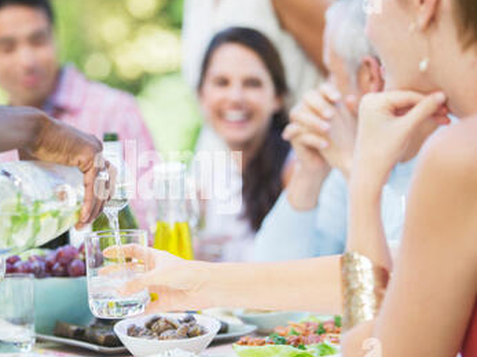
* **the plate of food at (110, 341) depth estimate:** 1.49 m
* **the ceramic bowl of olives depth estimate:** 1.42 m
* **the food platter at (121, 349) depth estimate:** 1.47 m
* **the glass pitcher depth estimate:** 1.24 m
* **the surface at (329, 276) depth estimate:** 1.43 m
